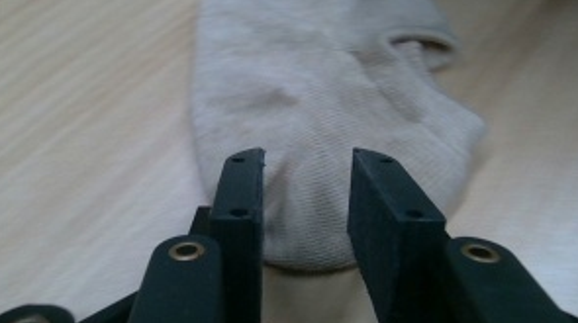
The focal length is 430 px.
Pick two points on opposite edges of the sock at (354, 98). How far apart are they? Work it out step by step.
True size: about 7.3 cm
Edge pixels: (192, 98), (449, 98)
Size in the image = 449 - 192 = 257 px
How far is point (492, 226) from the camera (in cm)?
11.5
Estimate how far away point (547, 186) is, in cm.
12.0
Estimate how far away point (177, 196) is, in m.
0.121
